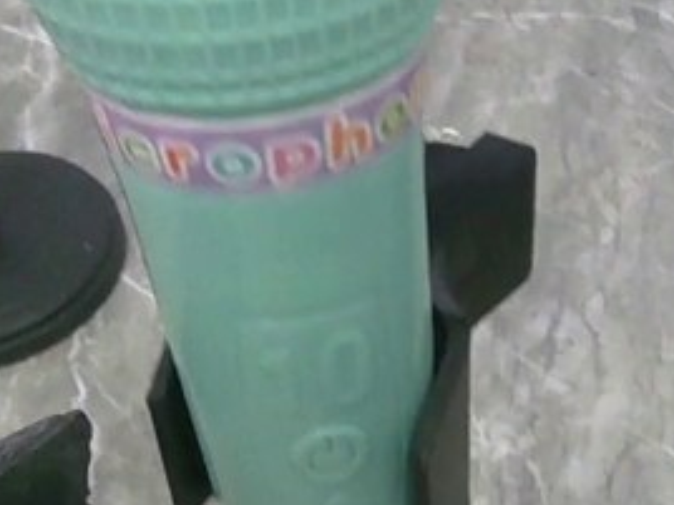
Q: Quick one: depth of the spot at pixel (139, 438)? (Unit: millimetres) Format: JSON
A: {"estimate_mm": 417}
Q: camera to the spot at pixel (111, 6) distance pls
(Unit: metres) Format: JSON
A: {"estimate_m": 0.097}
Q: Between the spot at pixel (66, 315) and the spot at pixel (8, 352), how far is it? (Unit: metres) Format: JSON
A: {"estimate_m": 0.027}
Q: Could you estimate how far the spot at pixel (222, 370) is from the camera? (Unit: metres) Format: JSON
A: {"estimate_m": 0.129}
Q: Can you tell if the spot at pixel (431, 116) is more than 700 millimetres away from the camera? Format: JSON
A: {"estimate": false}
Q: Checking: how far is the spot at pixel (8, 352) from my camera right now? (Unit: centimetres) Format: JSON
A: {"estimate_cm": 44.3}
